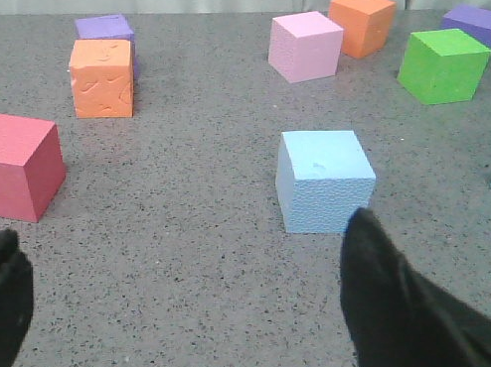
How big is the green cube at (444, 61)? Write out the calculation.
Real size ≈ 9.0 cm
Endpoints: (430, 103), (455, 29)
Apparent size = √((455 − 430)² + (103 − 29)²) = 78 px
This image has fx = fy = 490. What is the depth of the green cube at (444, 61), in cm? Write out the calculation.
Distance = focal length × real size ÷ apparent size = 490 × 9.0 ÷ 78 = 56.5 cm
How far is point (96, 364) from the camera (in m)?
0.30
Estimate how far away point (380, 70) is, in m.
0.61
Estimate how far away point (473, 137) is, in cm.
50.2
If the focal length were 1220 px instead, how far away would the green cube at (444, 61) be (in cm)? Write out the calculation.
Distance = focal length × real size ÷ apparent size = 1220 × 9.0 ÷ 78 = 140.8 cm
